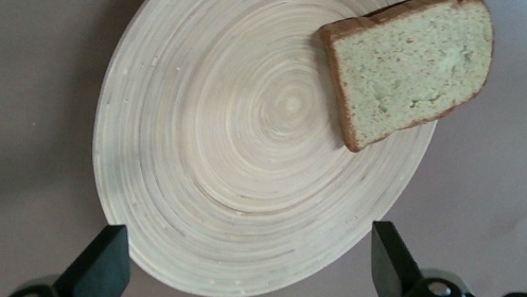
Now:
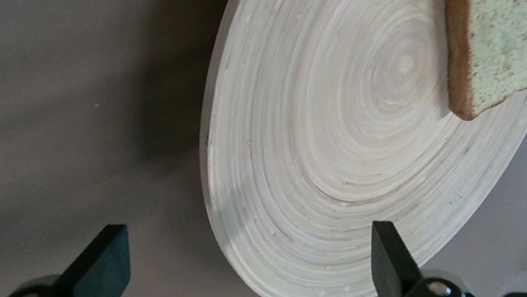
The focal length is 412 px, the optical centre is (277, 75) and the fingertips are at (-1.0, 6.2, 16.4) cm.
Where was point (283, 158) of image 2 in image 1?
[175, 171]
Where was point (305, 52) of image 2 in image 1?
[190, 93]
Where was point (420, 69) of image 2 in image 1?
[308, 108]
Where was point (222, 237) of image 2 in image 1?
[110, 220]
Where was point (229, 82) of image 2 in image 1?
[112, 113]
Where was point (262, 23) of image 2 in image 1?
[141, 74]
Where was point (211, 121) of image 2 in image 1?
[96, 138]
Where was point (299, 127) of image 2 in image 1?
[190, 149]
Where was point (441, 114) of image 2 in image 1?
[336, 145]
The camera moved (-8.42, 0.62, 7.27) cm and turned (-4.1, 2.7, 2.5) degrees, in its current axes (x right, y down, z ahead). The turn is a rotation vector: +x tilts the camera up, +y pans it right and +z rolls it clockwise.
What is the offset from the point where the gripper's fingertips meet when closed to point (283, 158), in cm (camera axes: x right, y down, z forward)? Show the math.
In image 1: (175, 171)
Lens distortion: small
Corrected for the turn = (175, 171) rotated by (4.1, -2.7, -2.5) degrees = (159, 146)
Shift in x = 159 - 283 = -124 px
Pixels from centre = 159 - 277 = -118 px
Depth = (focal length * move right - pixels from centre * move ahead) / shift = (412 * (-8.42) - (-118) * 7.27) / (-124) = (-3469.04 - (-857.86)) / (-124) = -2611.18 / (-124) = 21.1 cm
Right of the camera = (x - centre x) * depth / focal length = (283 - 277) * 21.1 / 412 = 0.3 cm
Down from the camera = (y - centre y) * depth / focal length = (158 - 75) * 21.1 / 412 = 4.3 cm
Offset = (right, down, depth) - fingertips = (0.3, 4.3, 21.1) - (-1.0, 6.2, 16.4) = (1.3, -1.9, 4.7) cm
Would the fingertips close on that exact spot? no
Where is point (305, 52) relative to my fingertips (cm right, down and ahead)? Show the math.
In image 1: (190, 93)
Lens distortion: small
Corrected for the turn = (190, 93) rotated by (4.1, -2.7, -2.5) degrees = (170, 68)
Shift in x = 170 - 305 = -135 px
Pixels from centre = 170 - 277 = -107 px
Depth = (focal length * move right - pixels from centre * move ahead) / shift = (412 * (-8.42) - (-107) * 7.27) / (-135) = (-3469.04 - (-777.89)) / (-135) = -2691.15 / (-135) = 19.9 cm
Right of the camera = (x - centre x) * depth / focal length = (305 - 277) * 19.9 / 412 = 1.4 cm
Down from the camera = (y - centre y) * depth / focal length = (52 - 75) * 19.9 / 412 = -1.1 cm
Offset = (right, down, depth) - fingertips = (1.4, -1.1, 19.9) - (-1.0, 6.2, 16.4) = (2.4, -7.3, 3.5) cm
Would the fingertips close on that exact spot? no
